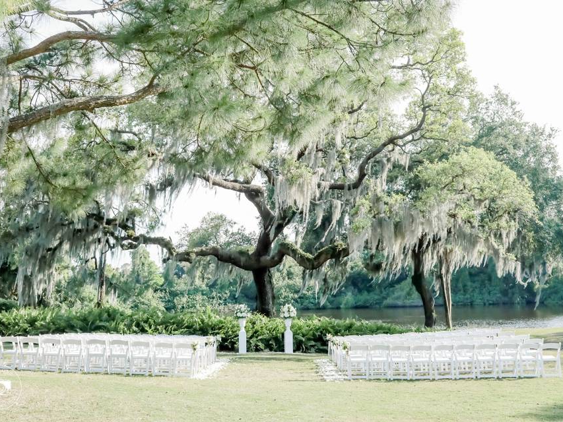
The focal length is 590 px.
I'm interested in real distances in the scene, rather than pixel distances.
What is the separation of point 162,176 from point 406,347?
943 cm

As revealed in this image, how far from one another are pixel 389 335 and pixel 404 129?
31.0 feet

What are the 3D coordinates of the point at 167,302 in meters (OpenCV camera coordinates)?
(-9.09, 7.33, 46.95)

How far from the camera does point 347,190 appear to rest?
57.7 ft

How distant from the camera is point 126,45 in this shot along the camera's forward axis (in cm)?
630

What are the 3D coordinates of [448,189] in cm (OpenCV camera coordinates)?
(470, -60, 1659)

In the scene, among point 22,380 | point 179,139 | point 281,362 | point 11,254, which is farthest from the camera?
point 11,254

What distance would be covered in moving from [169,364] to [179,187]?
20.1 feet

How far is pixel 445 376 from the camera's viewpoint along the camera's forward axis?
9.57 meters

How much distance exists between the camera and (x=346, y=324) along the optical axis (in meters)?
15.9

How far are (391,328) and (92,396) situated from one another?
34.2ft

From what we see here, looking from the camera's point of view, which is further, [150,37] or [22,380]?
[22,380]

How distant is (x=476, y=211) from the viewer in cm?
1713

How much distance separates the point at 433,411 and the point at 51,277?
1650cm

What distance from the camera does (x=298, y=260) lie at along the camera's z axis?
17827 mm

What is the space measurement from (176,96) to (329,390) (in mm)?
4633

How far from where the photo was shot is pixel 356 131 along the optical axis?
1936 cm

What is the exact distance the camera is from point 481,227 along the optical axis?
60.0 feet

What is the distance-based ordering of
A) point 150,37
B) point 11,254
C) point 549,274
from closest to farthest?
point 150,37 < point 11,254 < point 549,274

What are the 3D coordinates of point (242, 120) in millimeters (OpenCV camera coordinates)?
(-531, -1228, 8040)

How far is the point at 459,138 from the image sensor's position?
1844cm

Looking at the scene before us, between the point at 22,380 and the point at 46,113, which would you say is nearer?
the point at 46,113

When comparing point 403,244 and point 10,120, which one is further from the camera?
point 403,244
